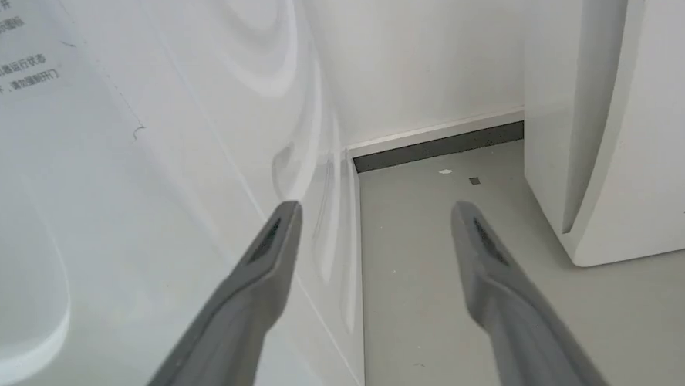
What's the length of the vector from the washing machine seen at (x=71, y=225) to the spot at (x=53, y=382)?
A) 21.1 centimeters B) 38.0 centimeters

A

depth check: the spot at (x=24, y=171) beyond the spot at (x=460, y=321)?
A) No B) Yes

A

Please compute the straight-line distance between the spot at (x=24, y=171) and the spot at (x=525, y=307).
A) 11.7 centimeters B) 6.3 centimeters C) 3.4 centimeters D) 21.9 centimeters

D

Is the washing machine seen at (x=71, y=225) less than 10 centimeters out from the lens?
A) Yes B) No

B

I need to know: is the spot at (x=153, y=110) nearer the camera than the spot at (x=53, y=382) is?
A) Yes B) No

A

Which has the larger distance to the camera, the spot at (x=476, y=340) or the spot at (x=525, y=307)?
A) the spot at (x=476, y=340) B) the spot at (x=525, y=307)

A

Distance of the spot at (x=417, y=74) from the lens?
A) 30.9 centimeters B) 67.5 centimeters

B

What is the Euclidean distance between the spot at (x=153, y=110) and the spot at (x=460, y=321)?
A) 22.6 centimeters B) 94.2 centimeters C) 46.1 centimeters

C

